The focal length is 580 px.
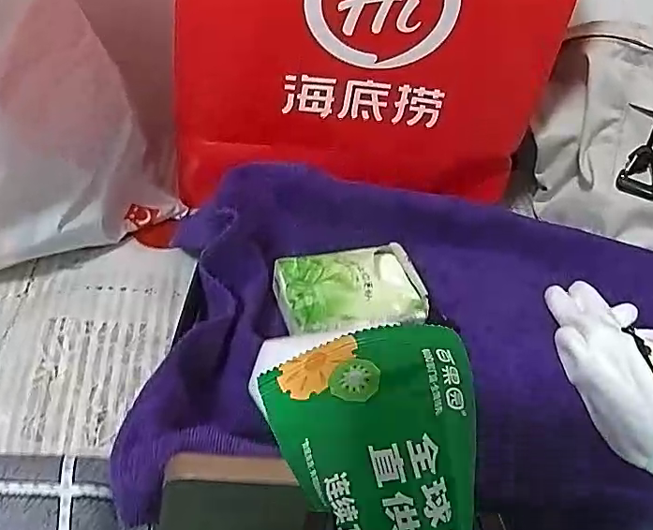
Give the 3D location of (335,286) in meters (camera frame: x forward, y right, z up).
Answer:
(0.303, 0.005, -0.011)

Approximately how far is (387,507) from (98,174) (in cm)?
27.8

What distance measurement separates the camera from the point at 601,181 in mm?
378

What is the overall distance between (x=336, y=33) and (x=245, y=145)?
95 mm

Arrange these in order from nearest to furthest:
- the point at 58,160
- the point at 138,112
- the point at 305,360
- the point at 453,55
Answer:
the point at 305,360 < the point at 58,160 < the point at 453,55 < the point at 138,112

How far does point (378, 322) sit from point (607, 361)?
0.429 ft

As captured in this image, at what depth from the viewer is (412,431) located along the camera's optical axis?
12.0 centimetres

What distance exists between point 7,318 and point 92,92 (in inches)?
5.35

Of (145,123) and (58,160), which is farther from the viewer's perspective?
(145,123)

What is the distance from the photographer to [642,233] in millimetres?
381

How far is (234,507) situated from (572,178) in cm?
34.2

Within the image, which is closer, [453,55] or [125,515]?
[125,515]

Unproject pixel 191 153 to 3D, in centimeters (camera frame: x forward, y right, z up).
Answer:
(36.6, -8.8, 7.5)

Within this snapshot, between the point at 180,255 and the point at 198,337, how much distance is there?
0.336 feet

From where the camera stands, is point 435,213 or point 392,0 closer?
point 392,0

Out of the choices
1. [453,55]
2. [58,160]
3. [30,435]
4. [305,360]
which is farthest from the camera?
[453,55]

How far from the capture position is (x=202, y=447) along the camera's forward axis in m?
0.199

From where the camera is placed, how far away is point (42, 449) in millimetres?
244

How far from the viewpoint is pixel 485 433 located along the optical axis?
276 millimetres

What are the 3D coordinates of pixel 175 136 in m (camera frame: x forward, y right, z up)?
(0.372, -0.101, 0.089)

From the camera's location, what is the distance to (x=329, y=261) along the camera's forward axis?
31.7 cm

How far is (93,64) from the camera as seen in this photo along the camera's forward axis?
0.294 m

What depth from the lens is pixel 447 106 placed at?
34.5 centimetres
